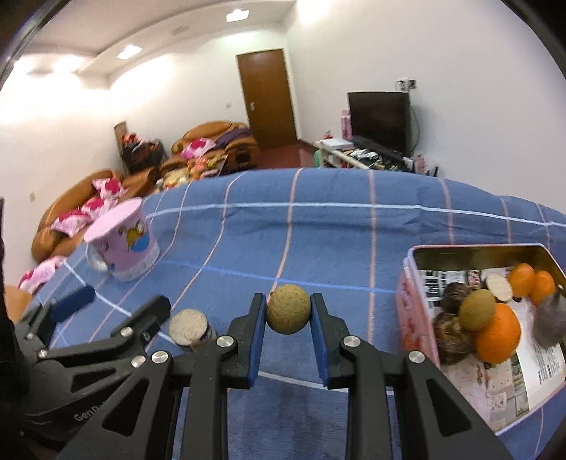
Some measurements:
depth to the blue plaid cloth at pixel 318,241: 23 centimetres.
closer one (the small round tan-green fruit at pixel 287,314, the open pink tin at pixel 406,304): The small round tan-green fruit.
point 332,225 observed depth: 22 centimetres.
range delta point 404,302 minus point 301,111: -335 centimetres.
